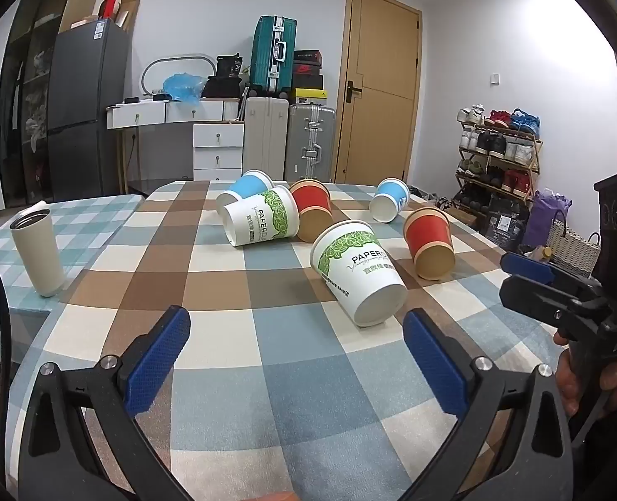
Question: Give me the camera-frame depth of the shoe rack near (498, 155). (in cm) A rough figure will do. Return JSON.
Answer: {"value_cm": 141}

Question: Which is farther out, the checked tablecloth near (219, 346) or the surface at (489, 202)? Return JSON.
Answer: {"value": "surface at (489, 202)"}

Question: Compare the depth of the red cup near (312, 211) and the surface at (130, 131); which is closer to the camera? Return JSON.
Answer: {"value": "red cup near (312, 211)"}

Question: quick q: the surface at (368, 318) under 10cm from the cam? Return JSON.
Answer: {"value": false}

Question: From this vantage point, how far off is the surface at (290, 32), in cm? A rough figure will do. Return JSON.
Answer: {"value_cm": 137}

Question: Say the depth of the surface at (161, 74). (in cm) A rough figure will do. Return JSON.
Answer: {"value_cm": 151}

